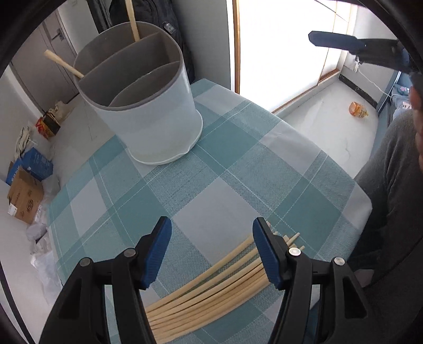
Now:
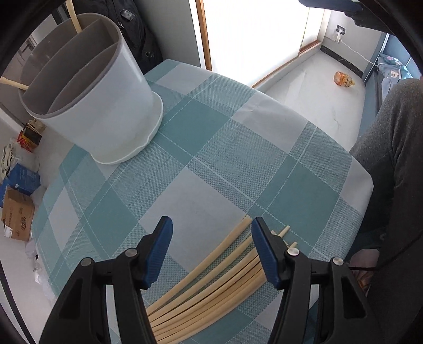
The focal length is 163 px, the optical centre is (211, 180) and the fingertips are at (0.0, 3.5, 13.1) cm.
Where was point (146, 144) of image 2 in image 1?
[185, 153]
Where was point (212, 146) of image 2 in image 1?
[242, 163]
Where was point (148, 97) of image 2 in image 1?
[193, 113]
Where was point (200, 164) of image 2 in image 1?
[232, 176]
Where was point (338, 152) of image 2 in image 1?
[344, 177]
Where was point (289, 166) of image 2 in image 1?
[302, 185]
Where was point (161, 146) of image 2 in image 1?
[198, 156]
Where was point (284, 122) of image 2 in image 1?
[302, 150]
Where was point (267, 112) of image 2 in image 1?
[289, 139]
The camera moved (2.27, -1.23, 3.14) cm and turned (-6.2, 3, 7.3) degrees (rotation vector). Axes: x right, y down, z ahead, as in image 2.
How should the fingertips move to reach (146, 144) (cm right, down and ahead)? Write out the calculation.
In image 1: (185, 153)
Lens distortion: too large to triangulate
Depth by eye ≈ 15.9 cm
Right of the camera ≈ -6.8 cm
Down from the camera ≈ -3.8 cm
From the fingertips = (right, down, depth) - fingertips = (-6.8, -3.8, 15.9) - (0.0, 3.5, 13.1) = (-6.8, -7.3, 2.8) cm
Would closing now pinch that exact spot? no
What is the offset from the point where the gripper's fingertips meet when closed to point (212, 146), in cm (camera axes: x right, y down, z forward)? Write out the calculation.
In image 1: (242, 163)
Lens distortion: small
Corrected for the turn = (242, 163) rotated by (6.2, -3, -7.3) degrees = (230, 142)
Disparity in x = 230 - 212 = 18 px
Pixels from centre = 230 - 211 = 19 px
Depth = (focal length × move right - pixels from centre × move ahead) / disparity = (163 × 2.27 - 19 × 3.14) / 18 = (370.01 - 59.66) / 18 = 310.35 / 18 = 17.2 cm
Right of the camera = (x - centre x) × depth / focal length = (212 - 211) × 17.2 / 163 = 0.1 cm
Down from the camera = (y - centre y) × depth / focal length = (146 - 180) × 17.2 / 163 = -3.6 cm
From the fingertips = (right, down, depth) - fingertips = (0.1, -3.6, 17.2) - (0.0, 3.5, 13.1) = (0.1, -7.1, 4.1) cm
Would closing now pinch that exact spot? no
